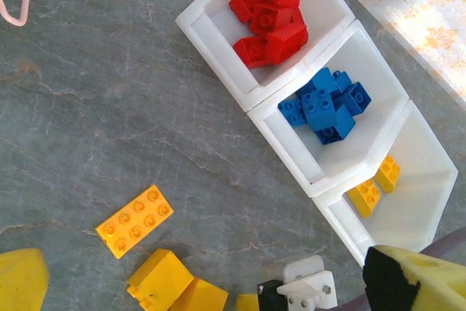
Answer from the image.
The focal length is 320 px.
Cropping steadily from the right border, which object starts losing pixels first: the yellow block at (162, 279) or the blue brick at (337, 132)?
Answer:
the blue brick
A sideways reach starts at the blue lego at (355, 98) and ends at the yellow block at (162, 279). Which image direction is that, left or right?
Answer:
left
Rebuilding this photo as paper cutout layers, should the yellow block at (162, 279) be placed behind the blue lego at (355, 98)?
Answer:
no
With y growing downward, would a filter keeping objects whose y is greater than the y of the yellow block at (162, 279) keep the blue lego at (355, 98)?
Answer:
no
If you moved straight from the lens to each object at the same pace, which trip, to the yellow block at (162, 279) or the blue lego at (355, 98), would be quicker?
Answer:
the yellow block
